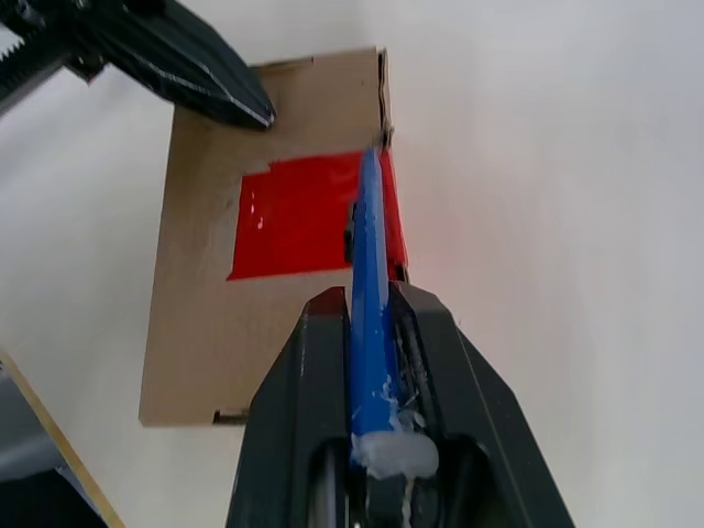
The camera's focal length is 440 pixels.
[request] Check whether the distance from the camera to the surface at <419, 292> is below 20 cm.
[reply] Yes
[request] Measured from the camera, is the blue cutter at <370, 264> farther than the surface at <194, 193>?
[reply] No
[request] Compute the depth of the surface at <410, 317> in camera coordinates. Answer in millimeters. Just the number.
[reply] 74
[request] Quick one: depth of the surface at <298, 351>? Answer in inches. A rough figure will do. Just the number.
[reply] 3
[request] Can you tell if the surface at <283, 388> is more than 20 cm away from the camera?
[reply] No
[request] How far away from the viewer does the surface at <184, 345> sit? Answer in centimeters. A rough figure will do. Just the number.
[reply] 13
